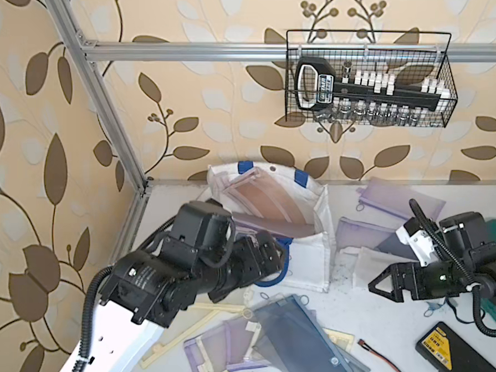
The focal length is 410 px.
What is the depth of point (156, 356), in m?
0.899
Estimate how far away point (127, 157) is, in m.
1.182
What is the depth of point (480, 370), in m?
0.867
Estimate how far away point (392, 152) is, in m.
1.188
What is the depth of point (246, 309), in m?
0.954
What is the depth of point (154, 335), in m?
0.444
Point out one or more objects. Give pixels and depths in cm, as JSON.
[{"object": "pink mesh pouch", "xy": [254, 185], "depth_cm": 96.6}, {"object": "purple mesh pouch", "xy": [350, 232], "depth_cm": 113.5}]
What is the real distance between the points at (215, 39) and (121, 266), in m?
0.673
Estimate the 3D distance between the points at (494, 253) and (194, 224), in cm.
44.5
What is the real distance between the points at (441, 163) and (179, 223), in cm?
92.7
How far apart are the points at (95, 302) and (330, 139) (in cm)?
83.3
